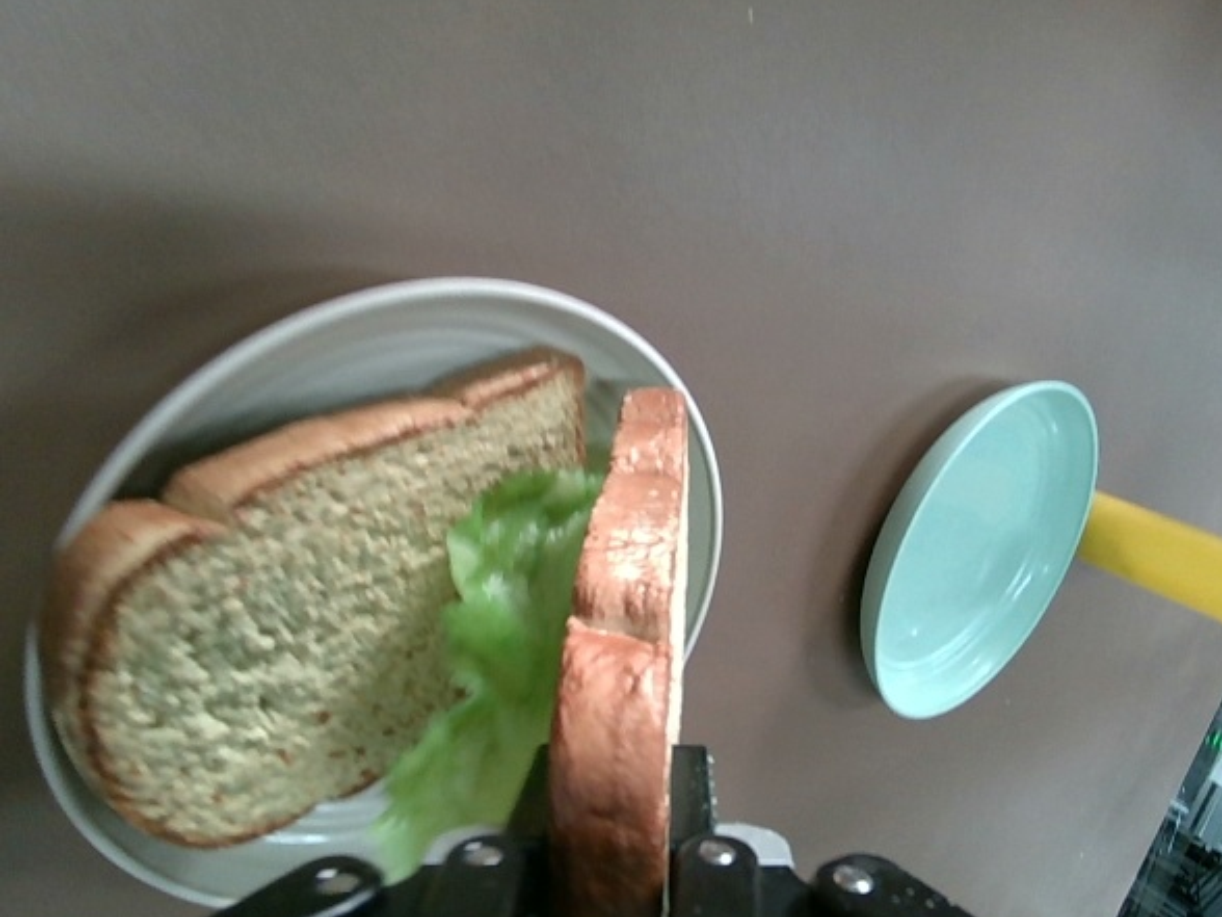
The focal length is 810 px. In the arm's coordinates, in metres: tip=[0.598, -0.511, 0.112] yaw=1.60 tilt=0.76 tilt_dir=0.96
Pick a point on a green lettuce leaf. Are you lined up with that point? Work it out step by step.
Green lettuce leaf: at (514, 549)
Spot straight below the gripper: (478, 630)
Error right in the image ≈ 0.016 m
Error up in the image ≈ 0.015 m
Image right, in the arm's axes = (cos(yaw), sin(yaw)) = (cos(1.60), sin(1.60)) = (-0.029, 1.000)
Image up, in the arm's axes = (-sin(yaw), cos(yaw)) = (-1.000, -0.029)
Move = error right × image right + error up × image up = 0.016 × (-0.029, 1.000) + 0.015 × (-1.000, -0.029) = (-0.015, 0.016) m
New position = tip + move = (0.598, -0.511) + (-0.015, 0.016) = (0.583, -0.495) m
Length of the move = √((-0.015)² + 0.016²) = 0.022 m
Lined up (within 0.02 m)? 0.022 ≥ 0.02, so no
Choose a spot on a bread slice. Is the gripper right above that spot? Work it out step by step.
Bread slice: at (242, 664)
Spot straight below the gripper: (478, 630)
Error right in the image ≈ -0.053 m
Error up in the image ≈ 0.008 m, after correcting for the viewing angle (in raw pixels, the point is below the landing spot)
Image right, in the arm's axes = (cos(yaw), sin(yaw)) = (cos(1.60), sin(1.60)) = (-0.029, 1.000)
Image up, in the arm's axes = (-sin(yaw), cos(yaw)) = (-1.000, -0.029)
Move = error right × image right + error up × image up = -0.053 × (-0.029, 1.000) + 0.008 × (-1.000, -0.029) = (-0.006, -0.053) m
New position = tip + move = (0.598, -0.511) + (-0.006, -0.053) = (0.592, -0.564) m
Length of the move = √((-0.006)² + (-0.053)²) = 0.053 m
Lined up (within 0.02 m)? 0.053 ≥ 0.02, so no
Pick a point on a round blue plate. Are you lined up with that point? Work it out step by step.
Round blue plate: at (986, 520)
Spot straight below the gripper: (478, 630)
Error right in the image ≈ 0.320 m
Error up in the image ≈ -0.109 m, after correcting for the viewing angle (in raw pixels, the point is above the landing spot)
Image right, in the arm's axes = (cos(yaw), sin(yaw)) = (cos(1.60), sin(1.60)) = (-0.029, 1.000)
Image up, in the arm's axes = (-sin(yaw), cos(yaw)) = (-1.000, -0.029)
Move = error right × image right + error up × image up = 0.320 × (-0.029, 1.000) + (-0.109) × (-1.000, -0.029) = (0.100, 0.323) m
New position = tip + move = (0.598, -0.511) + (0.100, 0.323) = (0.698, -0.188) m
Length of the move = √(0.100² + 0.323²) = 0.338 m
Lined up (within 0.02 m)? 0.338 ≥ 0.02, so no
